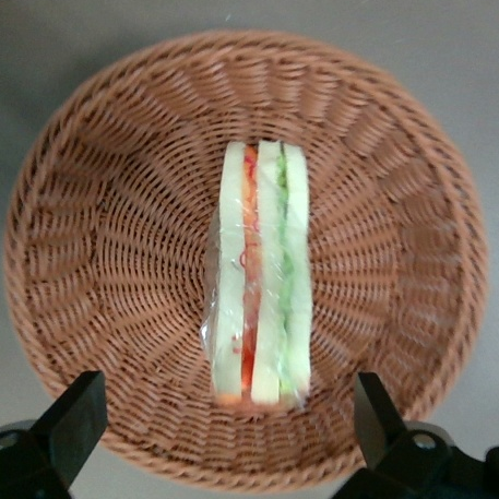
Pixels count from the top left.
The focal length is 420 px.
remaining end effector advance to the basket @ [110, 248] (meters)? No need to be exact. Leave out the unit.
0.14
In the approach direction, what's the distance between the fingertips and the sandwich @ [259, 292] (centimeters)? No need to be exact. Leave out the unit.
7
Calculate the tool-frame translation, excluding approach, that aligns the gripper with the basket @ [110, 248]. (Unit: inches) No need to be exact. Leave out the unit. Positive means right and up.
[-4, 1]
